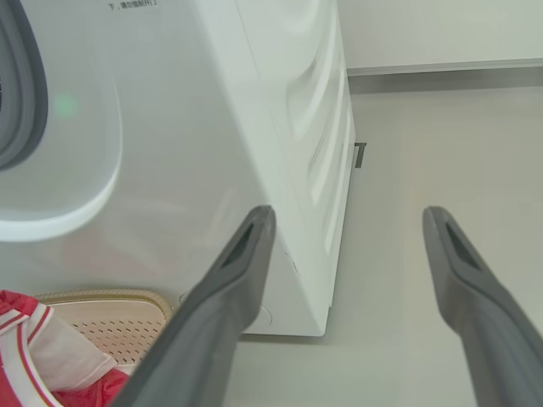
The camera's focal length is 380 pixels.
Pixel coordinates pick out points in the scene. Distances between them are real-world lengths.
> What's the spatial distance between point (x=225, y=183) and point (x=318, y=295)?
Straight line: 19.3 cm.
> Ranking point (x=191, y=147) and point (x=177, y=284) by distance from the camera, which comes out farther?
point (x=177, y=284)
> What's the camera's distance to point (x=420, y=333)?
About 42.0 cm from the camera.
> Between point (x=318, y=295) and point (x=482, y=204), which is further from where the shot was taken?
Point (x=482, y=204), I'd say.
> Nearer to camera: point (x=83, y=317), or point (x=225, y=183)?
Closer: point (x=225, y=183)
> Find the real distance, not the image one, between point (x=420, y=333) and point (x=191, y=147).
Roughly 33.5 cm.
